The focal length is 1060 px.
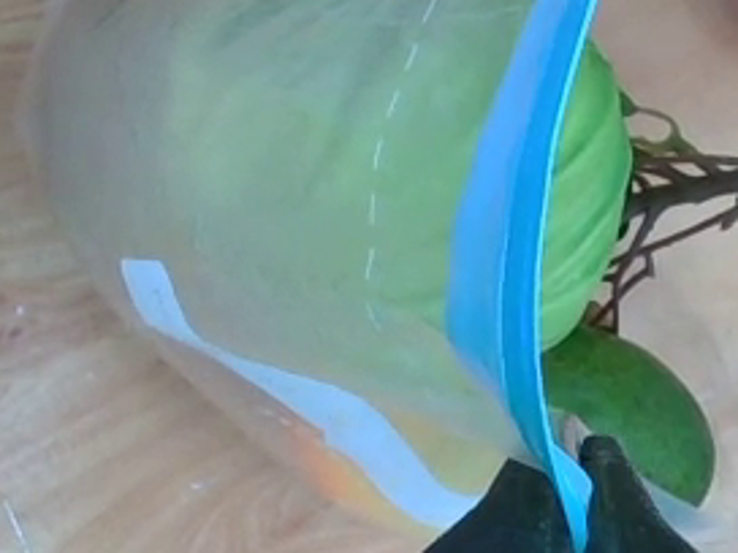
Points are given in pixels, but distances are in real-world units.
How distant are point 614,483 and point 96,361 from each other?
0.27m

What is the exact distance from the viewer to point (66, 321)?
354mm

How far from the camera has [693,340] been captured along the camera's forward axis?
397 mm

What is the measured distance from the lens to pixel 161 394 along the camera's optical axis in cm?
36.0

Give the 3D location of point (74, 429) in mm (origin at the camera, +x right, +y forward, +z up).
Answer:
(-90, 355, -48)

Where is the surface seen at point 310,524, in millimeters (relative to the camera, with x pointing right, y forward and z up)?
(-19, 371, -85)

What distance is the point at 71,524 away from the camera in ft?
1.17

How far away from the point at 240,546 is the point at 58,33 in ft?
0.56

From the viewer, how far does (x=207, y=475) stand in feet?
1.19

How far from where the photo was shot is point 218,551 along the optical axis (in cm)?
36.5

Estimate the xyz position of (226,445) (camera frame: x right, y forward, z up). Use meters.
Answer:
(-0.045, 0.364, -0.056)

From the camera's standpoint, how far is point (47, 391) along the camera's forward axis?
1.158ft

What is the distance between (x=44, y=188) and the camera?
0.34 meters

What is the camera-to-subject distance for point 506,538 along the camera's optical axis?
0.10 metres
